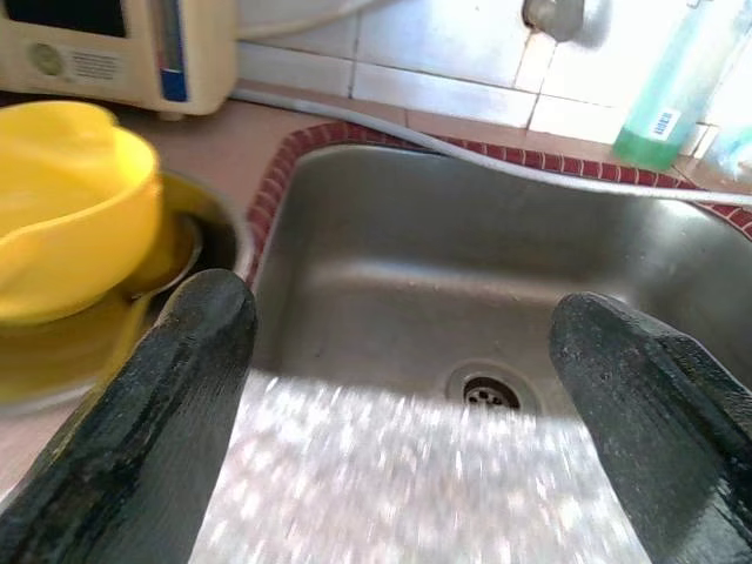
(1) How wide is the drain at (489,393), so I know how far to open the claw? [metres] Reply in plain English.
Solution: Maybe 0.028 m.
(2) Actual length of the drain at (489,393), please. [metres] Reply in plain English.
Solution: Somewhere around 0.050 m.
